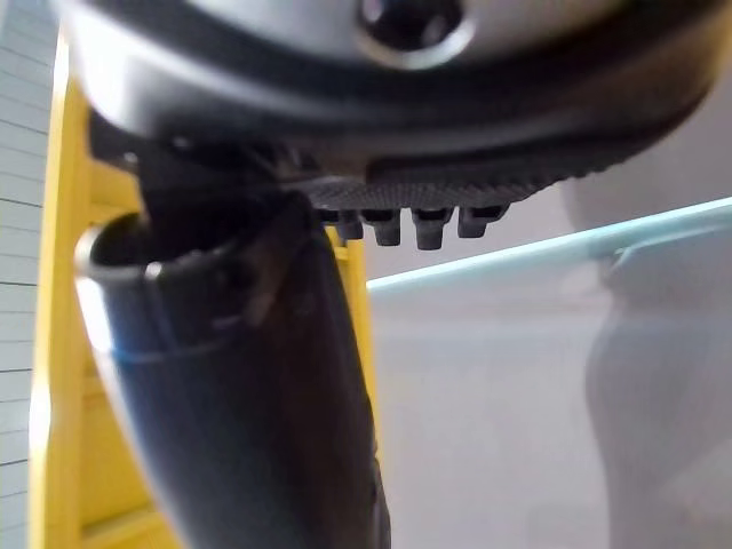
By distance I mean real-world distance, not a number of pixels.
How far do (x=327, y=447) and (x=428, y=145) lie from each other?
58mm

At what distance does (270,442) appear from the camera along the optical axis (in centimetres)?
5.4

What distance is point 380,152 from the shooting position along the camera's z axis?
0.217 feet

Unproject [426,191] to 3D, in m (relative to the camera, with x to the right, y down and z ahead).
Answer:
(0.014, -0.023, 0.089)

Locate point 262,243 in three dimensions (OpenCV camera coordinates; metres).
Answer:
(-0.017, -0.006, 0.052)

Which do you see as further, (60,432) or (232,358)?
(60,432)

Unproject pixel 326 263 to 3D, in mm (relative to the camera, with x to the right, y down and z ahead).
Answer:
(-8, -3, 62)

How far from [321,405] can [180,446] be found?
0.88 inches

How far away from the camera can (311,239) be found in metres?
0.06

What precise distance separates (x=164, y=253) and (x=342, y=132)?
1.38 inches

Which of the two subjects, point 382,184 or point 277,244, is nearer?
point 277,244

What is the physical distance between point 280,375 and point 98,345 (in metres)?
0.03

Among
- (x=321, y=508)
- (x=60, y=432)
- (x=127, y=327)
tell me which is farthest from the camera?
(x=60, y=432)

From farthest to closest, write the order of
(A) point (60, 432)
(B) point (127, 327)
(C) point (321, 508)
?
(A) point (60, 432)
(C) point (321, 508)
(B) point (127, 327)

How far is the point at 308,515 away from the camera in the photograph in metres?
0.07

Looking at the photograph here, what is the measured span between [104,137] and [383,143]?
49 mm

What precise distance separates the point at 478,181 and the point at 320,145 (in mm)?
36

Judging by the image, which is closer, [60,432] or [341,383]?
[341,383]

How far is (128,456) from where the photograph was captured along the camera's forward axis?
0.16m

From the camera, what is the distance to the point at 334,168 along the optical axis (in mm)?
70

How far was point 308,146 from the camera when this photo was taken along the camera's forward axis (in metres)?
0.06

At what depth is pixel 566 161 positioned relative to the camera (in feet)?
0.20

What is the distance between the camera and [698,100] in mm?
59
